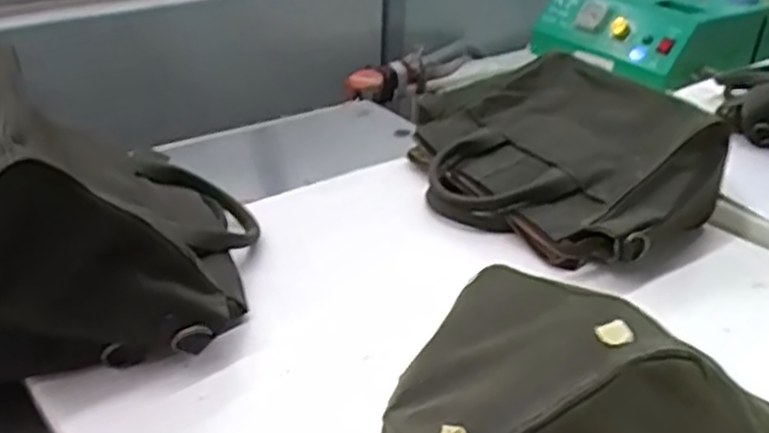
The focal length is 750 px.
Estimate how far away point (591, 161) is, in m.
0.699
